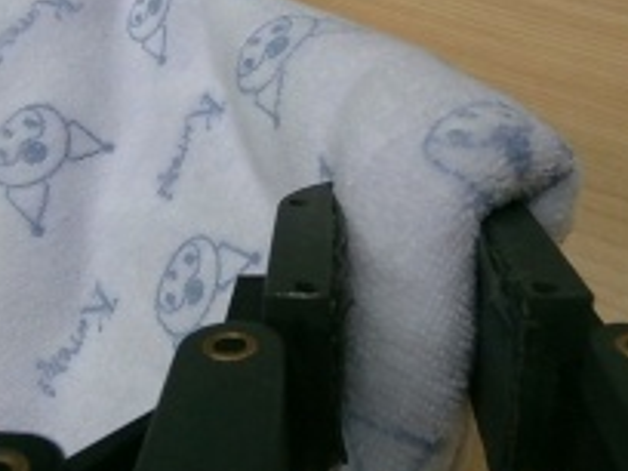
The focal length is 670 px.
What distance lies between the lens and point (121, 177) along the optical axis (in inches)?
5.93

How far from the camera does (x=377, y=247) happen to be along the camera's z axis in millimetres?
87

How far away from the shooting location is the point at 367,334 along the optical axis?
88 mm

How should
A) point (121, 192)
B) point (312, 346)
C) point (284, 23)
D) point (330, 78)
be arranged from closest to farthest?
point (312, 346)
point (330, 78)
point (284, 23)
point (121, 192)

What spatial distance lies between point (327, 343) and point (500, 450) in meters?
0.025

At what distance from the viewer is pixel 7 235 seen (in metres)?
0.150

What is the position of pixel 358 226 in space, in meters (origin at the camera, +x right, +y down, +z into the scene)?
(0.006, -0.001, 0.090)

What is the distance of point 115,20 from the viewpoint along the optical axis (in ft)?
0.543

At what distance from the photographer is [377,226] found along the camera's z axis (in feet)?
0.287

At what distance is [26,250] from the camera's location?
0.148m

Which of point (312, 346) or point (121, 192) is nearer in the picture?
point (312, 346)

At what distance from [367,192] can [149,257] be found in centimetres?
6.3

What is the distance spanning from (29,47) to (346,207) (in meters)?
0.112

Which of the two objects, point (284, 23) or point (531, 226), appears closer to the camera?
point (531, 226)

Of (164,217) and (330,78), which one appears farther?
(164,217)

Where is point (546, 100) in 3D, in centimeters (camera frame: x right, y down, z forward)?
(8.2, -4.8, 23.1)

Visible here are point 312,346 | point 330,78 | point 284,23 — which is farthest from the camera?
point 284,23

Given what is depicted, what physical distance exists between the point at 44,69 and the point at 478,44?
0.162 metres

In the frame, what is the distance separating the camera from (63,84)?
0.527ft

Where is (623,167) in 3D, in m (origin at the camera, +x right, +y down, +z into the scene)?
(0.099, -0.022, 0.209)

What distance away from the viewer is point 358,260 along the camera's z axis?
89 mm
